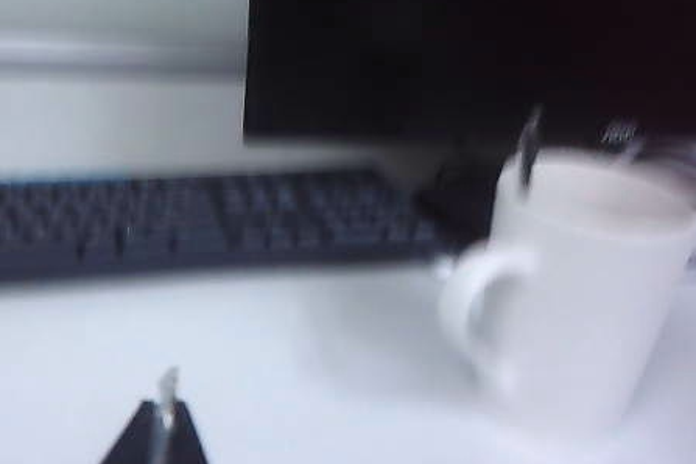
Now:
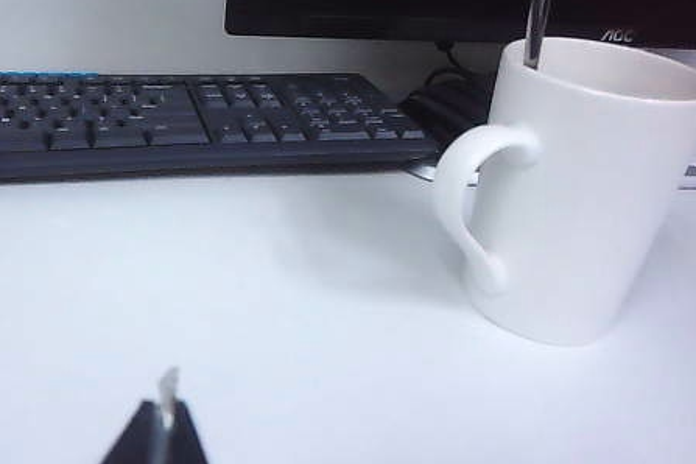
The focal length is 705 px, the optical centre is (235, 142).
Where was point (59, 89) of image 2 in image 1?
[90, 196]
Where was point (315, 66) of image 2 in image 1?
[329, 156]
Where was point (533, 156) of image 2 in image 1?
[529, 281]
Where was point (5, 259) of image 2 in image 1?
[44, 374]
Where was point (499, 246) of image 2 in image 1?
[504, 355]
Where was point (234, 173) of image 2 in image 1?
[254, 276]
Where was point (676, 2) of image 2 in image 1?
[669, 102]
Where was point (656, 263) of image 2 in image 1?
[661, 363]
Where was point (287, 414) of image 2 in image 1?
out of view
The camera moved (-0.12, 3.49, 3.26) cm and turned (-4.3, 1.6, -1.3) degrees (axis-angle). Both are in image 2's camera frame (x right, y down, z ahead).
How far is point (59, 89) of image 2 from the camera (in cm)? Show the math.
Match in image 1: (90, 196)
Lens distortion: small
Without the rotation = (90, 196) rotated by (4.3, -1.6, 1.3) degrees = (69, 140)
Shift in y = 140 - 89 = 51 px
Pixels from centre = 140 - 142 = -2 px
Depth = (focal length * move down - pixels from centre * move ahead) / shift = (705 * 3.49 - (-2) * 3.26) / 51 = (2460.45 - (-6.52)) / 51 = 2466.97 / 51 = 48.4 cm
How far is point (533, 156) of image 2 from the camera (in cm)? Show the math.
Match in image 1: (529, 281)
Lens distortion: small
Without the rotation = (529, 281) rotated by (4.3, -1.6, 1.3) degrees = (500, 232)
Shift in y = 232 - 156 = 76 px
Pixels from centre = 232 - 142 = 90 px
Depth = (focal length * move down - pixels from centre * move ahead) / shift = (705 * 3.49 - 90 * 3.26) / 76 = (2460.45 - 293.4) / 76 = 2167.05 / 76 = 28.5 cm
